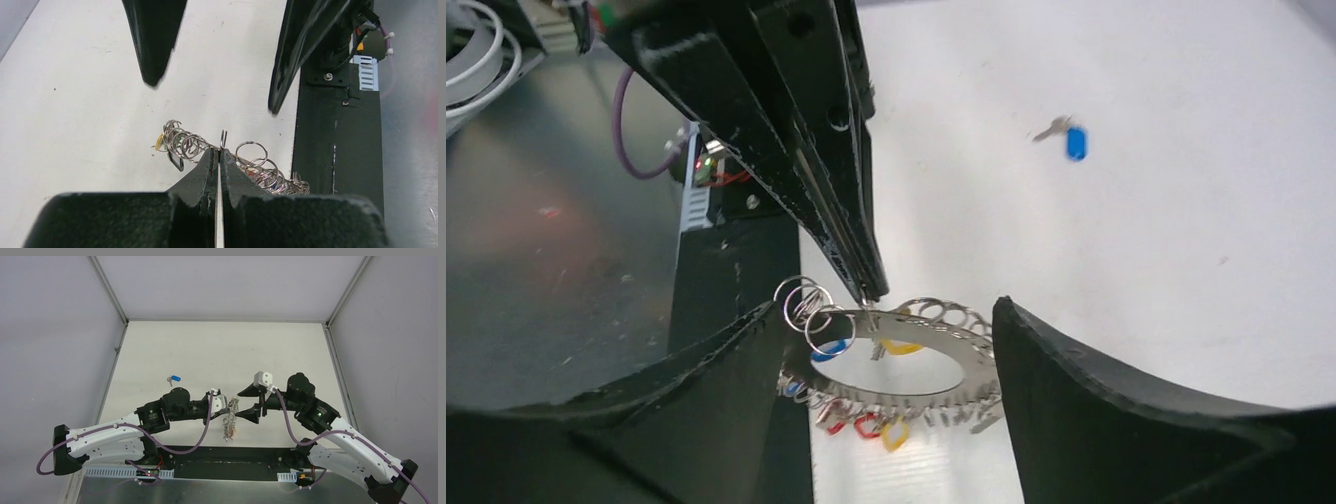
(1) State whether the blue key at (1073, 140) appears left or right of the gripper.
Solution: right
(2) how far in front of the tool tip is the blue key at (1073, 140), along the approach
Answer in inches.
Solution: about 14 inches
